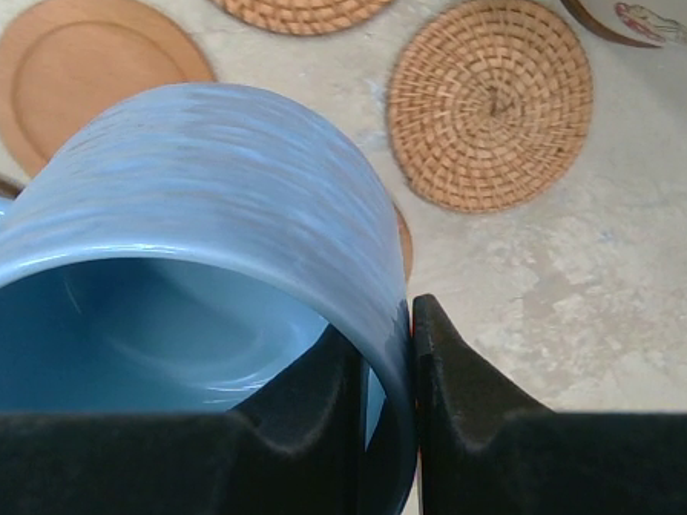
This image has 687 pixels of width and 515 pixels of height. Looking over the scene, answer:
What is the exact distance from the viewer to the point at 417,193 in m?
0.287

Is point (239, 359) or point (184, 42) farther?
point (184, 42)

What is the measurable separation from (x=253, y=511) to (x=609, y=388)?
354mm

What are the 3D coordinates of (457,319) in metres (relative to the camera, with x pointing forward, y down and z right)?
(0.320, 0.033, 0.061)

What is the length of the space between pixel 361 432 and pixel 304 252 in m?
0.035

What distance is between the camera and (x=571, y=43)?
258 mm

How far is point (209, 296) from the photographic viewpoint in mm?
177

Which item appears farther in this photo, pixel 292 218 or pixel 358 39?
pixel 358 39

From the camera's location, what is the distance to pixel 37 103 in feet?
0.825

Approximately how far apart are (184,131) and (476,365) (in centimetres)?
7.0

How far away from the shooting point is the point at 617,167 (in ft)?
0.956

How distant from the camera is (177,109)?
0.126 meters

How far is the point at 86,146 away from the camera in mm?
121

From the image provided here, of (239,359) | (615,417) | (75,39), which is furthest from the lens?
(75,39)

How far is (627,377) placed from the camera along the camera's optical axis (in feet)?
1.149

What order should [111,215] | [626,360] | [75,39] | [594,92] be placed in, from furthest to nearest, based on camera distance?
[626,360], [594,92], [75,39], [111,215]

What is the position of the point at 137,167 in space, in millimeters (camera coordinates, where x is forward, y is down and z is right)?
(106, -16, -35)

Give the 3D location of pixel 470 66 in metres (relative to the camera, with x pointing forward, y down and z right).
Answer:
(0.259, -0.084, 0.056)

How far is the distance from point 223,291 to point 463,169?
0.146 metres

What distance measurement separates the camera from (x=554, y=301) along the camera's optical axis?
0.321 m

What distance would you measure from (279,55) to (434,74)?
6.7 centimetres

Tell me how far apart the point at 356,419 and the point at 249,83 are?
19.4cm

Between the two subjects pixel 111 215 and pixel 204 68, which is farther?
pixel 204 68
